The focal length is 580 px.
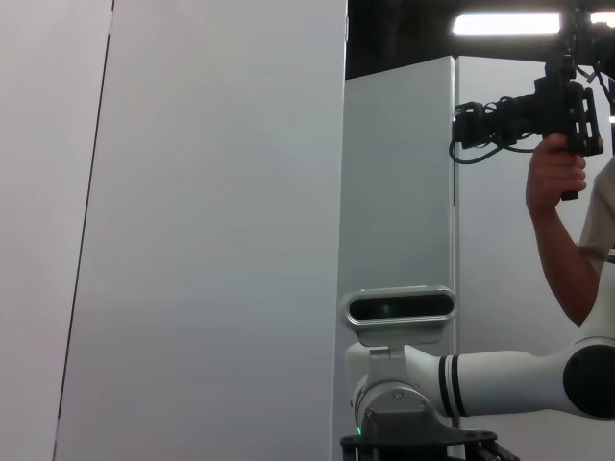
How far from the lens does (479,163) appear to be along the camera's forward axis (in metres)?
1.370

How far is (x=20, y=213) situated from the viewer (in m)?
0.698

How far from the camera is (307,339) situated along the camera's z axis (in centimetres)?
83.3

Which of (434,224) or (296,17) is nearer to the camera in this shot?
(296,17)

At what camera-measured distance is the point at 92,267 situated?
827mm

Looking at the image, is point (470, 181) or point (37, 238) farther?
point (470, 181)

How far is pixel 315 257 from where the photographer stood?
861 mm

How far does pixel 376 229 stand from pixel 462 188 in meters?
0.224

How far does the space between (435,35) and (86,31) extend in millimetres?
3909

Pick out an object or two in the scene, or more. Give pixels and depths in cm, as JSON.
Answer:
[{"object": "bright ceiling lamp", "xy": [504, 23], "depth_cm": 340.2}]

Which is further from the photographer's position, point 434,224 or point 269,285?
point 434,224

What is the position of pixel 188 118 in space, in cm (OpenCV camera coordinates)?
(-17.0, -17.5, 89.1)

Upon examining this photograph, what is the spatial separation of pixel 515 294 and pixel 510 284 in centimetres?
2.3

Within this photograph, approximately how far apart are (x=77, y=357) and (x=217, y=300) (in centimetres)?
20.0

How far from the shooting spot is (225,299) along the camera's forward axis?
0.833 metres

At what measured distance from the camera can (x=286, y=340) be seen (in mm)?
829

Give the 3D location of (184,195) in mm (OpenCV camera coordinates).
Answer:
(-173, -56, 865)

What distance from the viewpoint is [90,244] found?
83.6 cm
